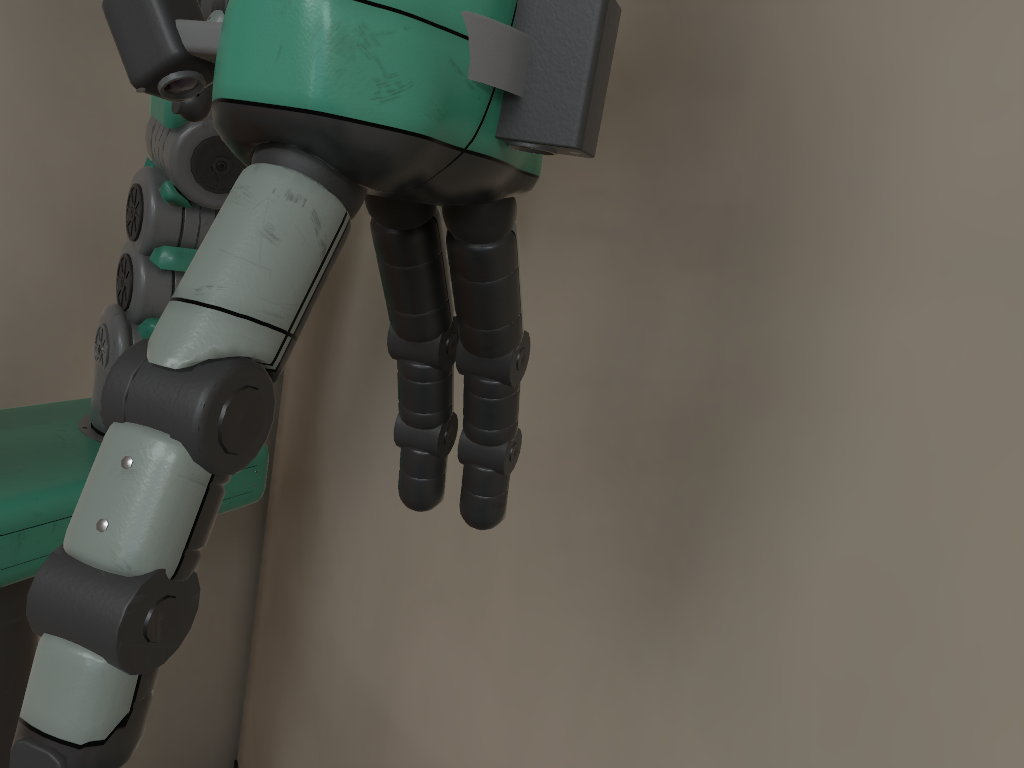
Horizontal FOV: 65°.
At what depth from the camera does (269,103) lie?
5.43 inches

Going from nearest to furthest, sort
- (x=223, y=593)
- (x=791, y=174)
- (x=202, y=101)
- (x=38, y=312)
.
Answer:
1. (x=791, y=174)
2. (x=202, y=101)
3. (x=38, y=312)
4. (x=223, y=593)

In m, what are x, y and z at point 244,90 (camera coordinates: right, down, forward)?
(-0.047, -0.051, 0.139)

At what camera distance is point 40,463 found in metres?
0.758

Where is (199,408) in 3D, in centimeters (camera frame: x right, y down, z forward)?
(-4.9, 0.4, 12.5)

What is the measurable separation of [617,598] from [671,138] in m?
0.264

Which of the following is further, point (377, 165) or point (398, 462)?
point (398, 462)

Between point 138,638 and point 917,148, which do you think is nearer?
point 138,638

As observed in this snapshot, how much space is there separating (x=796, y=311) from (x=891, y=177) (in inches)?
2.66

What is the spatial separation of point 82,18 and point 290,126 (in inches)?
48.53

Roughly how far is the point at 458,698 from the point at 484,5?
1.953 ft

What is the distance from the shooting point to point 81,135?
45.70 inches

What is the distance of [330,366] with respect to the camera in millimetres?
1091

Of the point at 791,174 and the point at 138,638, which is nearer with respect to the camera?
the point at 138,638

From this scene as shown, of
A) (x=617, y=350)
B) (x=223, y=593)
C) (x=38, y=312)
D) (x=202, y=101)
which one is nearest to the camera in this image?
(x=202, y=101)

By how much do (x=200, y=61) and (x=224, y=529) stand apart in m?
1.314

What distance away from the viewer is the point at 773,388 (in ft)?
1.201

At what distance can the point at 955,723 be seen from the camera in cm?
27.9

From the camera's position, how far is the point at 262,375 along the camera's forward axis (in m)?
0.137

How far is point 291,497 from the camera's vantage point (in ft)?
4.107

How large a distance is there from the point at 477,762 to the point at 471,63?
1.890ft

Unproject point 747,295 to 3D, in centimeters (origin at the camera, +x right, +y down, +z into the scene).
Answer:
(11.3, -4.3, 38.5)

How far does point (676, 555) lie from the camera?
0.419 metres
